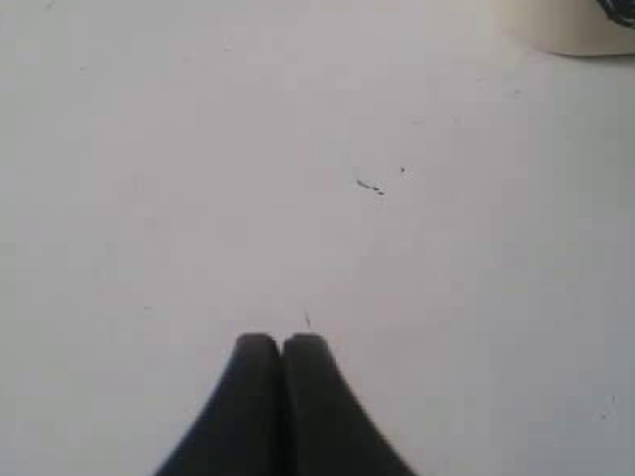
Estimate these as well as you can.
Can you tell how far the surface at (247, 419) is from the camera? 9.1 cm.
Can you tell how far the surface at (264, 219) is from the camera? 21.9 cm.
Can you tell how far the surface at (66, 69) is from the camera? 27.0 cm.
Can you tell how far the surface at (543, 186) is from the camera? 21.5 cm.
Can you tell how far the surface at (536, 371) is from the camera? 18.4 cm.
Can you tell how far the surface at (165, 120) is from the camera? 24.8 cm.
